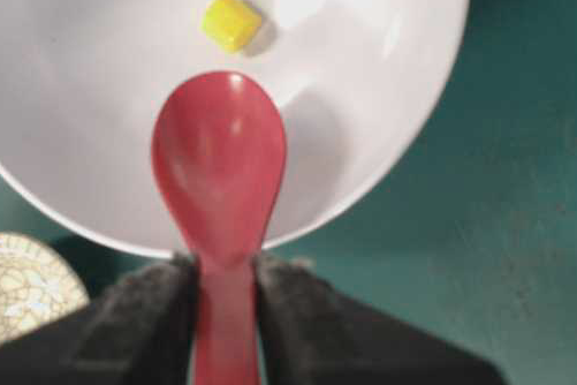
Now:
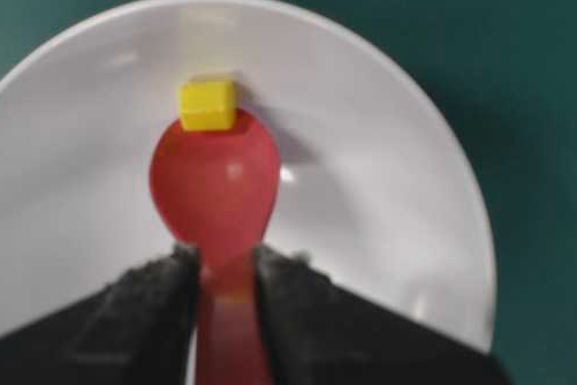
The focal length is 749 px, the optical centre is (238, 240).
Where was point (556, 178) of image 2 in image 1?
out of view
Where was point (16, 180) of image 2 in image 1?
out of view
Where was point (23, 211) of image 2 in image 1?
out of view
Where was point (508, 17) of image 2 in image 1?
out of view
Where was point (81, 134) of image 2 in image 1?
out of view
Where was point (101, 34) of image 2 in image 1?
out of view
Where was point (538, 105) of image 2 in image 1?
out of view
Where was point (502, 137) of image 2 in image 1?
out of view
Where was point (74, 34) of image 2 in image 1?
out of view
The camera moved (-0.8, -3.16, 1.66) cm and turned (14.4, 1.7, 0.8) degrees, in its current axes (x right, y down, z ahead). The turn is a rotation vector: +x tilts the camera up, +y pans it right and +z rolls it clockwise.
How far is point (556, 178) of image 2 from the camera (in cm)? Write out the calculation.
Same point in image 1: out of view, so can't triangulate
Estimated depth ≈ 25.1 cm
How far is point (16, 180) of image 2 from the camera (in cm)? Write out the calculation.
Same point in image 1: out of view, so can't triangulate
Estimated depth ≈ 23.2 cm
